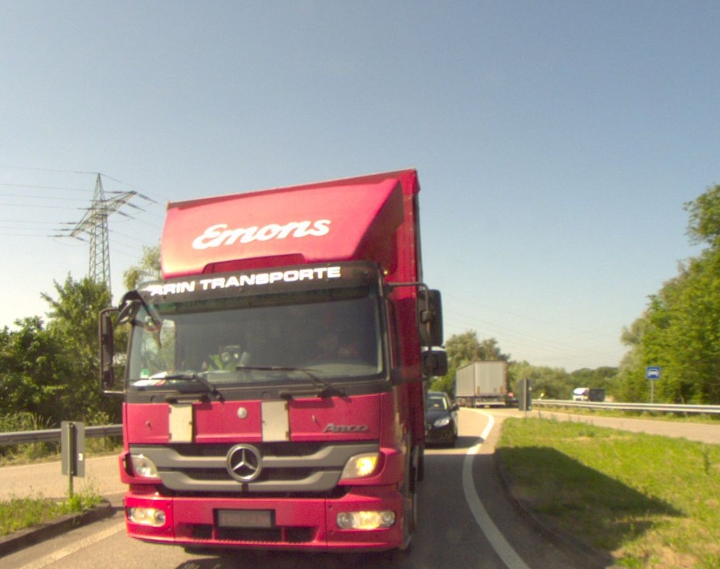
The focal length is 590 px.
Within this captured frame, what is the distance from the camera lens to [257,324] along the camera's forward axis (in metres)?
5.02

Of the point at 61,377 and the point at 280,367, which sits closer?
the point at 280,367

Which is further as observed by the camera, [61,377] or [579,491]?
[61,377]

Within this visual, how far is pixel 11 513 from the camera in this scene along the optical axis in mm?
6527

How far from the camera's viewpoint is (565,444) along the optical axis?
1513 cm

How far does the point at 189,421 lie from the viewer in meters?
4.05

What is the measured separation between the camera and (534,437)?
1708cm

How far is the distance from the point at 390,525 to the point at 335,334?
198 centimetres

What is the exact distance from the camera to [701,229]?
52.4 m

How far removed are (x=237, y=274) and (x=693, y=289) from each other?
42698mm

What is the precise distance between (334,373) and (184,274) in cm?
154

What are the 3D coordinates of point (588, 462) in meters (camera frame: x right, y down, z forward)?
(4.26, 3.47, 11.83)

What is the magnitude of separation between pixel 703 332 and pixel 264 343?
3486 centimetres

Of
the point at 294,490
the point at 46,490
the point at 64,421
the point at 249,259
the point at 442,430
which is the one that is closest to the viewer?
the point at 294,490

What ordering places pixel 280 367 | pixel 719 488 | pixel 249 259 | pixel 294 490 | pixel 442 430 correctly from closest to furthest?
1. pixel 294 490
2. pixel 249 259
3. pixel 280 367
4. pixel 719 488
5. pixel 442 430

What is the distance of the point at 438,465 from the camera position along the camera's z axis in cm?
1247

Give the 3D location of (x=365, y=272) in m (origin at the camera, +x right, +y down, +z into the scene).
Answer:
(-0.01, -0.08, 4.83)

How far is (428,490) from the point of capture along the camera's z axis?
371 inches

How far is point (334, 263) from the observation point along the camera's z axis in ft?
15.2

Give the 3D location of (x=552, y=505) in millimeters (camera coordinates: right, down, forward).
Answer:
(2377, 2836, 7647)

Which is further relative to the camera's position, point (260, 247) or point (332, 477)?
point (260, 247)

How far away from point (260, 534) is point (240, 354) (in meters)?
2.12

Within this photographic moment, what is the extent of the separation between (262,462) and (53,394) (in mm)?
20681
